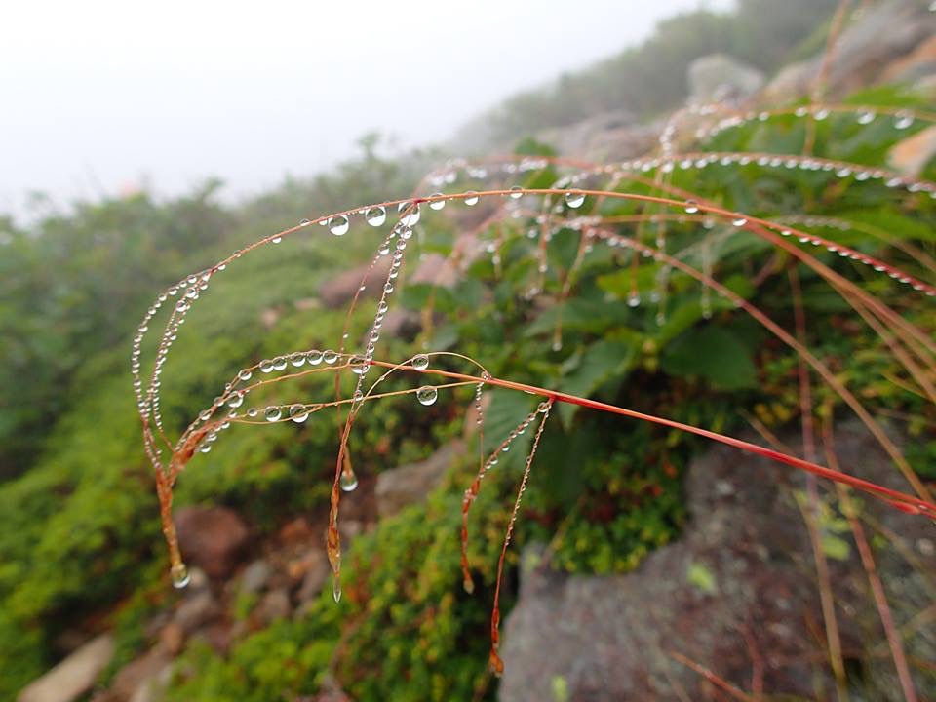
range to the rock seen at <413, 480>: 105.6 centimetres.
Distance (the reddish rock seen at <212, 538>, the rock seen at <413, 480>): 50.9 centimetres.
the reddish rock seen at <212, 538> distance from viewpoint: 120.5 centimetres.
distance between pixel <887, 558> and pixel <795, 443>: 14.0 centimetres.
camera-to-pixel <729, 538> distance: 62.7 centimetres.
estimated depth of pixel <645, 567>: 65.7 centimetres.
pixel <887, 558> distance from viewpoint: 55.9 centimetres.
